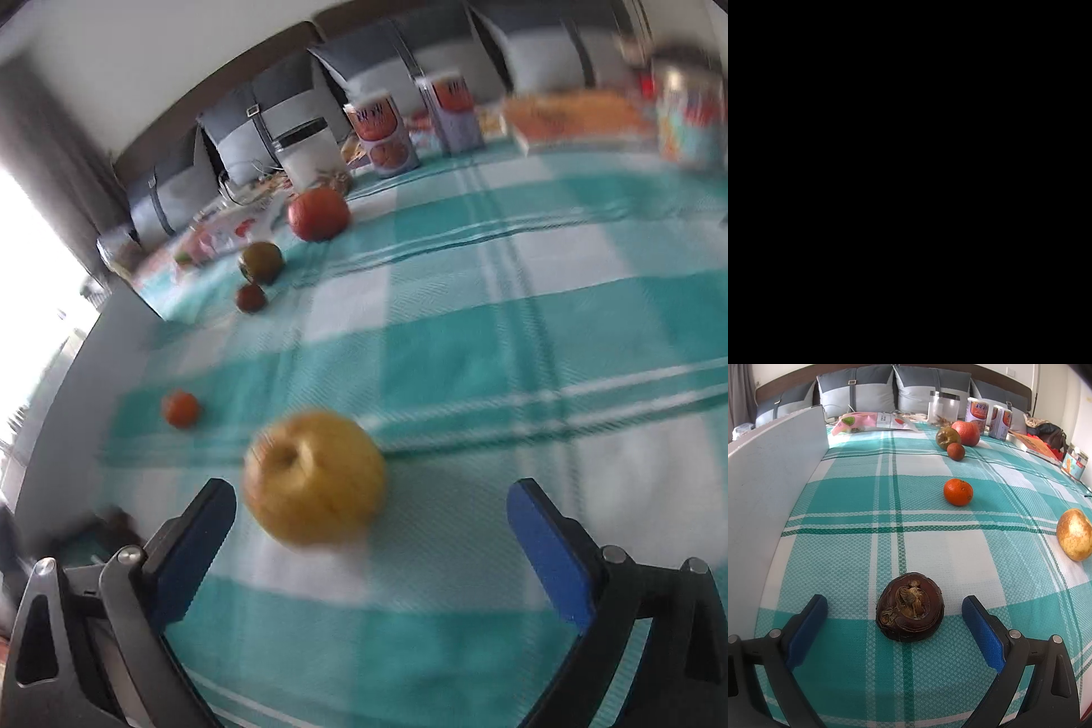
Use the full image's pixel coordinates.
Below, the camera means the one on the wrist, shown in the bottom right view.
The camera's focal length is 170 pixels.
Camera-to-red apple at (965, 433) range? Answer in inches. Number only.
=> 11.8
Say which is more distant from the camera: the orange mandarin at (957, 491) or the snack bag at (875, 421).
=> snack bag
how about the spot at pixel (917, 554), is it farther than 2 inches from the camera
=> Yes.
